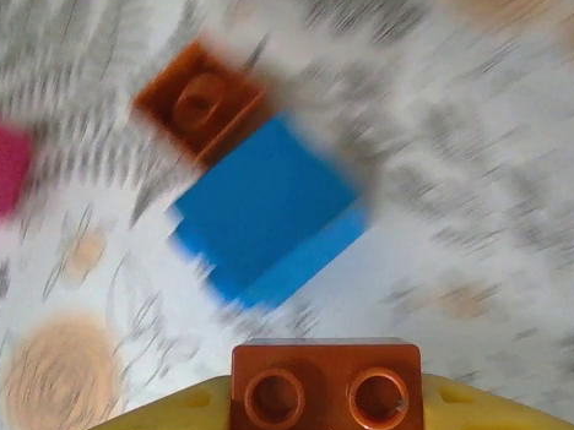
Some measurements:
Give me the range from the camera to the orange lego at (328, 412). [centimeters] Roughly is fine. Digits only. 8
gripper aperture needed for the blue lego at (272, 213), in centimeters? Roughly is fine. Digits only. 4
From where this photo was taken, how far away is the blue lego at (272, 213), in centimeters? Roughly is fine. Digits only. 12
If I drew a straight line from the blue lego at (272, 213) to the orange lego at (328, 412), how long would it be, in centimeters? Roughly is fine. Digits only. 5
